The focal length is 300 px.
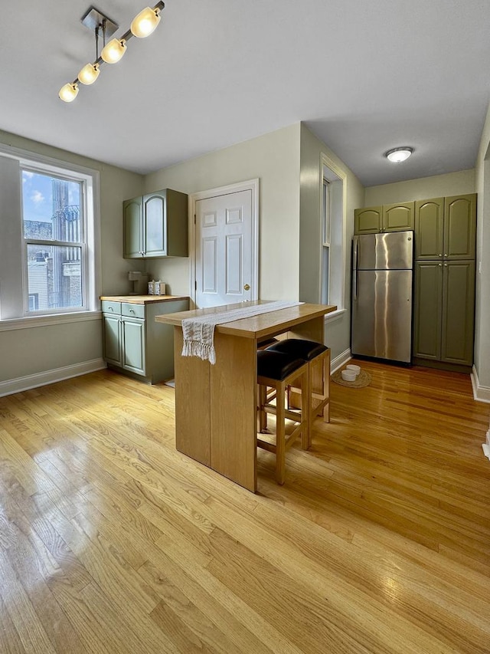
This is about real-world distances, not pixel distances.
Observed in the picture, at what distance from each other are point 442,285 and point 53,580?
4.44 meters

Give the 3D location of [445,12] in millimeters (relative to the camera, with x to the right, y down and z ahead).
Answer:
(1069, -1670, 1616)

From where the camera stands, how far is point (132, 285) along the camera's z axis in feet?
13.9

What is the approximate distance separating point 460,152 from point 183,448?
4.15m

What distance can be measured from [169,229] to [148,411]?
204cm

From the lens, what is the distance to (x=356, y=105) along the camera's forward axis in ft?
8.08

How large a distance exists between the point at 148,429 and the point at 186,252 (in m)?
2.21

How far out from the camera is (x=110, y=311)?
3.69 m

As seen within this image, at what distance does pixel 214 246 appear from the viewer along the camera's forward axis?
348 cm

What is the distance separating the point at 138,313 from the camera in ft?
10.9

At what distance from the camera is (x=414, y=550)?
1.30 m

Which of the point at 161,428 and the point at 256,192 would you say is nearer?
the point at 161,428

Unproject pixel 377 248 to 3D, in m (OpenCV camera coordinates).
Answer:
(1.74, -1.03, 3.99)

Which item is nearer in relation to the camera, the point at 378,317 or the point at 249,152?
the point at 249,152

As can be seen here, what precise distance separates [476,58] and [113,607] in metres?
3.44

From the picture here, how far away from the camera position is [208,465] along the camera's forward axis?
1851mm

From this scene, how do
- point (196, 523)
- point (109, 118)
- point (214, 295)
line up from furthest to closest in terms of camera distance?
1. point (214, 295)
2. point (109, 118)
3. point (196, 523)

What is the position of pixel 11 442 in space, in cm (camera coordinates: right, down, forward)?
(-165, 82, 215)

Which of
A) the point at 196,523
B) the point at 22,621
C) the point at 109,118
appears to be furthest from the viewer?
the point at 109,118

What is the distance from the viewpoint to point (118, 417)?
2537mm

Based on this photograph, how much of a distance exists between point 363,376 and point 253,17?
323cm

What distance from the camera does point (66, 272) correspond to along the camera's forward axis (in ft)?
11.7

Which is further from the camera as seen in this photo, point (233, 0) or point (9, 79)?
point (9, 79)
